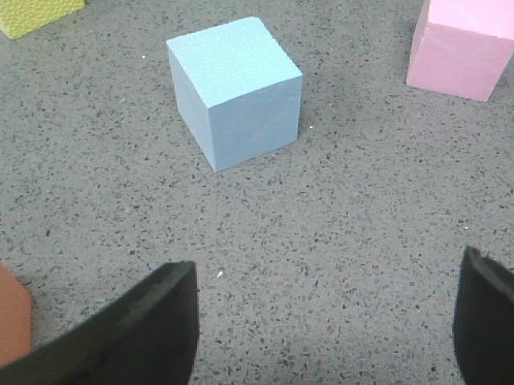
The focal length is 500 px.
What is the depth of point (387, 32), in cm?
41.9
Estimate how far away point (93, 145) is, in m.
0.322
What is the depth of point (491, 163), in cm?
34.9
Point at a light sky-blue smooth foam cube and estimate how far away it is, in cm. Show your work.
Pixel: (237, 83)
Opposite edges: (218, 26), (261, 154)
Size in pixels = √((261 - 218)² + (154 - 26)²) = 135 px
Physical size ≈ 8.3 cm
Depth = focal length · physical size / size in pixels = 500 · 8.3 / 135 = 30.7 cm
